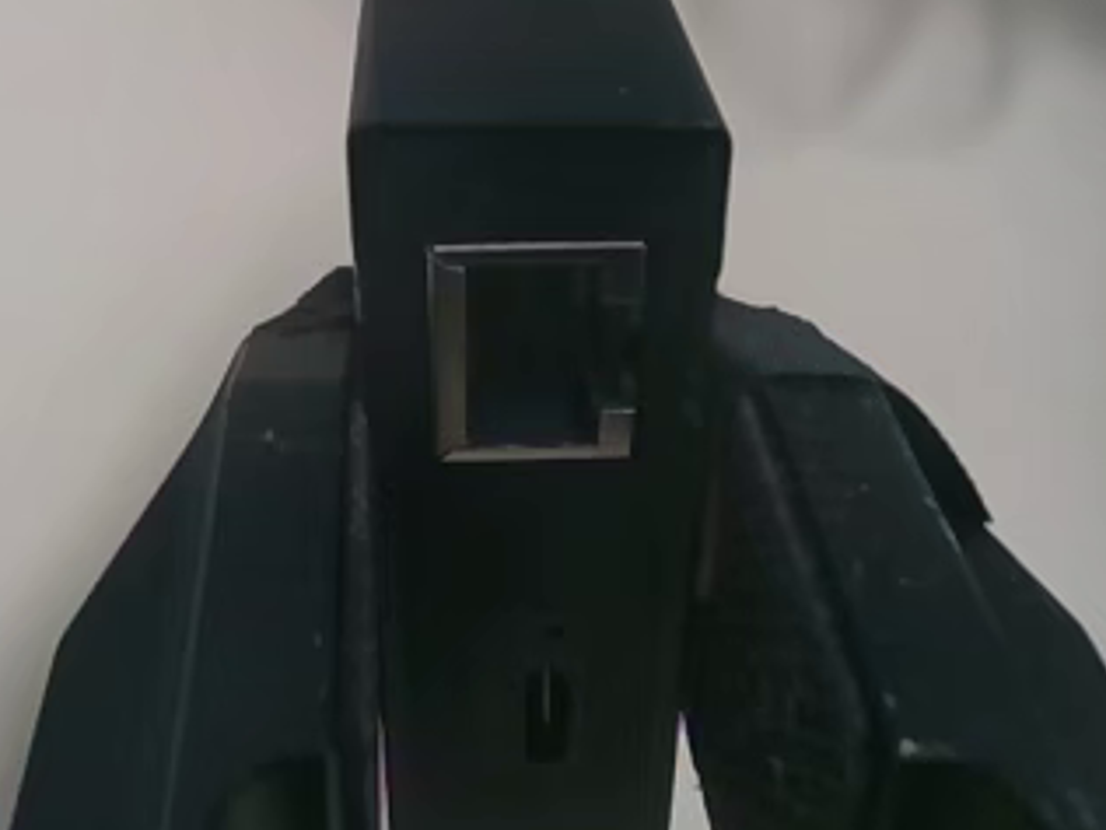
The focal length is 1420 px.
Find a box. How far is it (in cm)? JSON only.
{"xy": [523, 208], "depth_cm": 7.3}
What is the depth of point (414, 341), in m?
0.076
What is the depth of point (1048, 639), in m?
0.063
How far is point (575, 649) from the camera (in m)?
0.082
